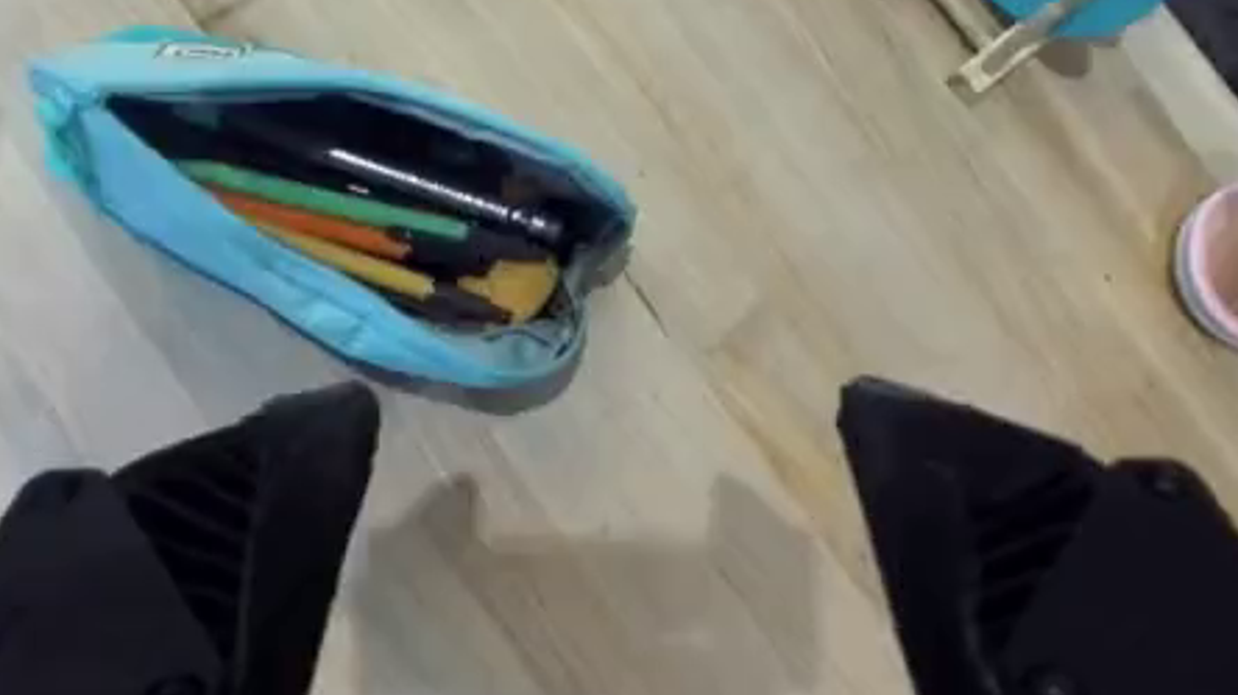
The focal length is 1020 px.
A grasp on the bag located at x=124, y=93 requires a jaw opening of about 8.9 centimetres.
